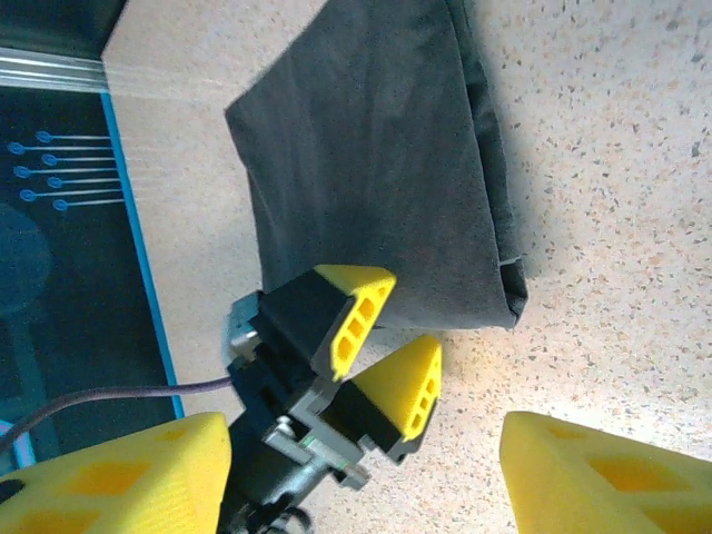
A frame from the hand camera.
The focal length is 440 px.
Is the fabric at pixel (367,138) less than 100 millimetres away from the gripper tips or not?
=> No
